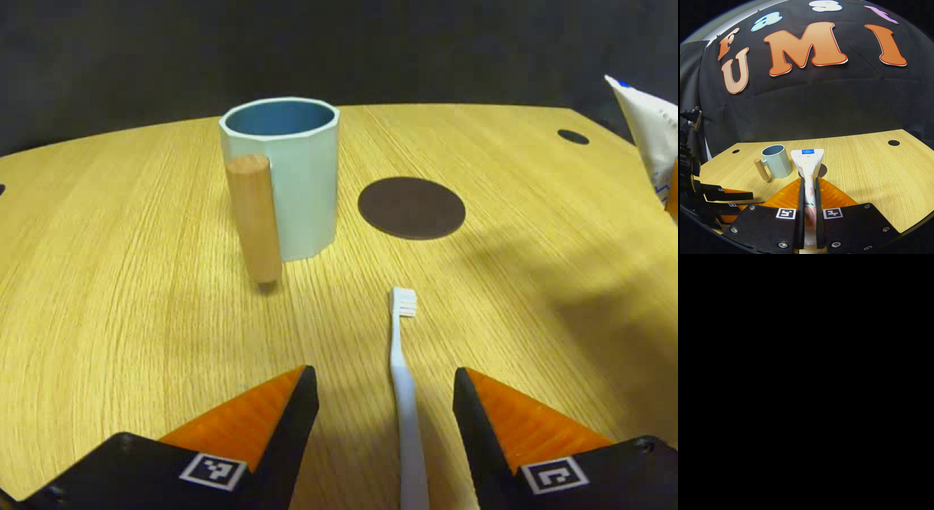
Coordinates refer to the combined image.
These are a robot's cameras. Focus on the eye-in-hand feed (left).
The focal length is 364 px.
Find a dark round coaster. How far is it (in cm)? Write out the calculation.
Pixel: (412, 208)
Edge pixels: (358, 208), (465, 208)
Apparent size = 465 - 358 = 107 px
Real size ≈ 7.5 cm
Distance = focal length · real size / apparent size = 364 · 7.5 / 107 = 25.5 cm
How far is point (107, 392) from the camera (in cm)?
11.6
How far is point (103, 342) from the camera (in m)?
0.138
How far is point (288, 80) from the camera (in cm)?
33.3
